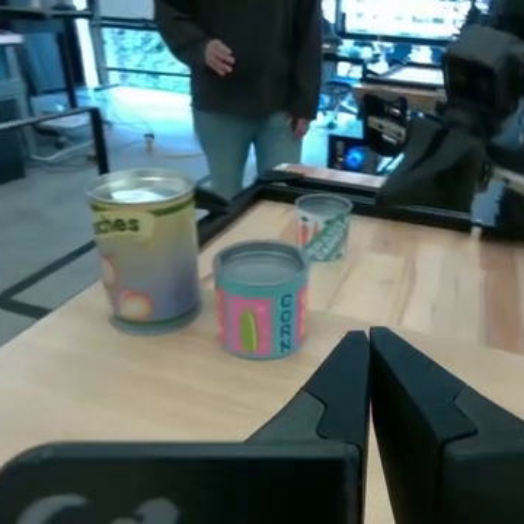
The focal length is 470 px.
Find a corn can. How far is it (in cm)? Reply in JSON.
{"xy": [261, 297], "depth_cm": 29.2}
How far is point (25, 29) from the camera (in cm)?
328.6
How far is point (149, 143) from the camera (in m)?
3.530
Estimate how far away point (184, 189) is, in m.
0.305
